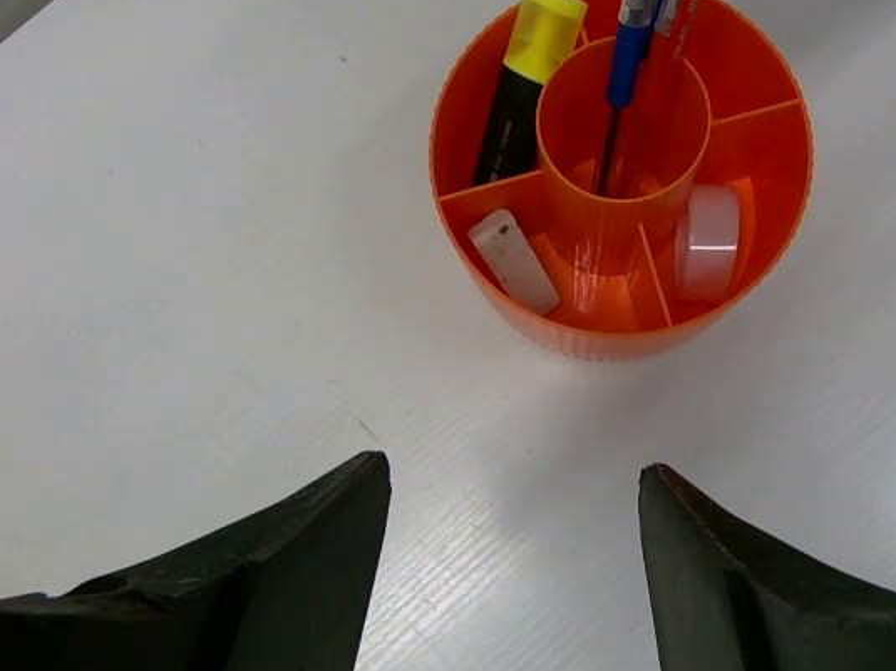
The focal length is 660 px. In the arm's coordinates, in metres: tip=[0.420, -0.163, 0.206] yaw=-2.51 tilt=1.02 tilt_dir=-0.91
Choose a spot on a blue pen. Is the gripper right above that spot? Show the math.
Blue pen: at (630, 17)
Going straight down, the gripper lands at: (546, 484)
Error right in the image ≈ 0.034 m
Error up in the image ≈ 0.153 m
Image right, in the arm's axes = (cos(yaw), sin(yaw)) = (cos(-2.51), sin(-2.51)) = (-0.807, -0.590)
Image up, in the arm's axes = (-sin(yaw), cos(yaw)) = (0.590, -0.807)
Move = error right × image right + error up × image up = 0.034 × (-0.807, -0.590) + 0.153 × (0.590, -0.807) = (0.063, -0.144) m
Goal = tip + move = (0.420, -0.163) + (0.063, -0.144) = (0.483, -0.307) m
Distance to move = √(0.063² + (-0.144)²) = 0.157 m
Lined up (within 0.02 m)? 0.157 ≥ 0.02, so no
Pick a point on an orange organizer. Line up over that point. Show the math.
Orange organizer: at (739, 126)
Going straight down, the gripper lands at: (546, 484)
Error right in the image ≈ 0.080 m
Error up in the image ≈ 0.140 m
Image right, in the arm's axes = (cos(yaw), sin(yaw)) = (cos(-2.51), sin(-2.51)) = (-0.807, -0.590)
Image up, in the arm's axes = (-sin(yaw), cos(yaw)) = (0.590, -0.807)
Move = error right × image right + error up × image up = 0.080 × (-0.807, -0.590) + 0.140 × (0.590, -0.807) = (0.018, -0.160) m
Goal = tip + move = (0.420, -0.163) + (0.018, -0.160) = (0.438, -0.323) m
Distance to move = √(0.018² + (-0.160)²) = 0.161 m
Lined up to begin with (within 0.02 m)? 0.161 ≥ 0.02, so no
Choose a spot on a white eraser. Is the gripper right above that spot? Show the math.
White eraser: at (499, 241)
Going straight down, the gripper lands at: (546, 484)
Error right in the image ≈ -0.017 m
Error up in the image ≈ 0.099 m
Image right, in the arm's axes = (cos(yaw), sin(yaw)) = (cos(-2.51), sin(-2.51)) = (-0.807, -0.590)
Image up, in the arm's axes = (-sin(yaw), cos(yaw)) = (0.590, -0.807)
Move = error right × image right + error up × image up = -0.017 × (-0.807, -0.590) + 0.099 × (0.590, -0.807) = (0.072, -0.070) m
Goal = tip + move = (0.420, -0.163) + (0.072, -0.070) = (0.492, -0.233) m
Distance to move = √(0.072² + (-0.070)²) = 0.100 m
Lined up (within 0.02 m)? 0.100 ≥ 0.02, so no
